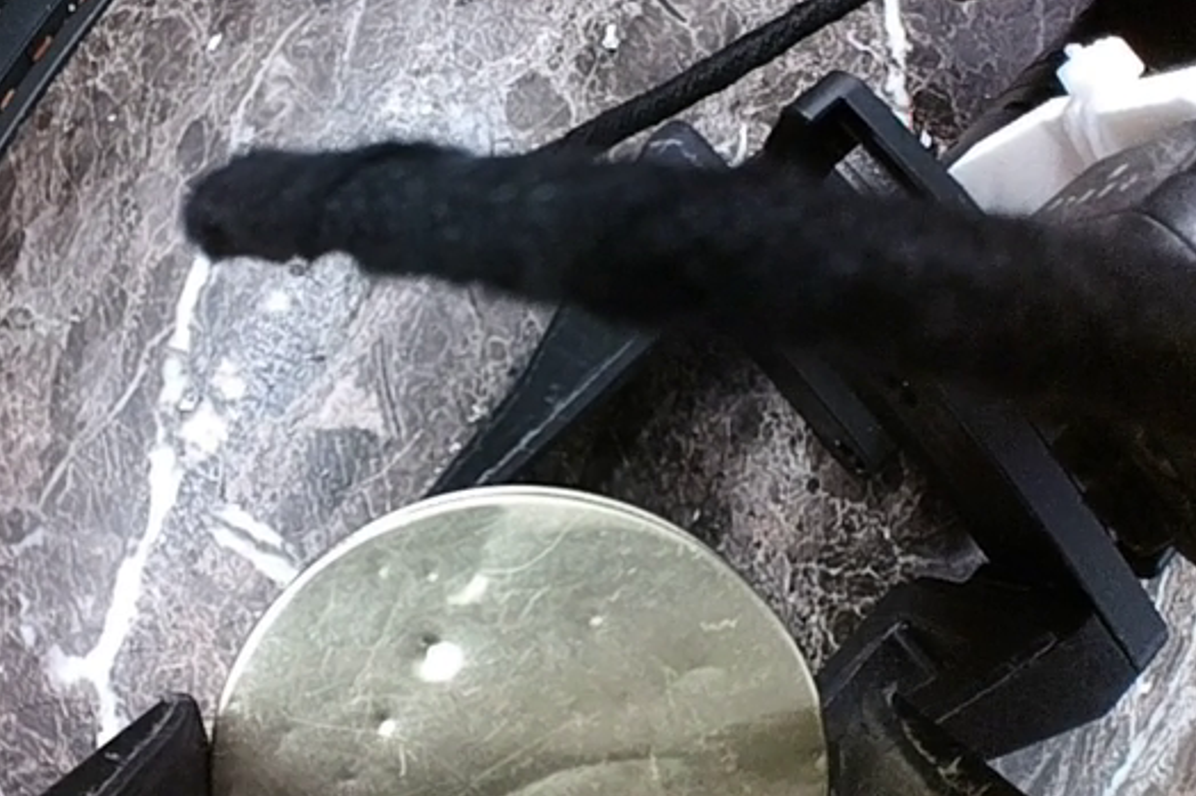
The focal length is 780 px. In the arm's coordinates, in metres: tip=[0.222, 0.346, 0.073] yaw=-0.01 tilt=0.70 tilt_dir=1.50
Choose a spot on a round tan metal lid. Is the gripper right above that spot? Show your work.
Round tan metal lid: at (519, 689)
Where the gripper would land: (528, 746)
Offset right in the image: about -0.001 m
Offset up in the image: about 0.009 m
Image right, in the arm's axes = (cos(yaw), sin(yaw)) = (cos(-0.01), sin(-0.01)) = (1.000, -0.010)
Image up, in the arm's axes = (-sin(yaw), cos(yaw)) = (0.010, 1.000)
Move = offset right * image right + offset up * image up = -0.001 * (1.000, -0.010) + 0.009 * (0.010, 1.000) = (-0.001, 0.009) m
New position = tip + move = (0.222, 0.346) + (-0.001, 0.009) = (0.221, 0.355) m
Length of the move = sqrt((-0.001)^2 + 0.009^2) = 0.009 m
Lined up (within 0.02 m)? 0.009 < 0.02, so yes
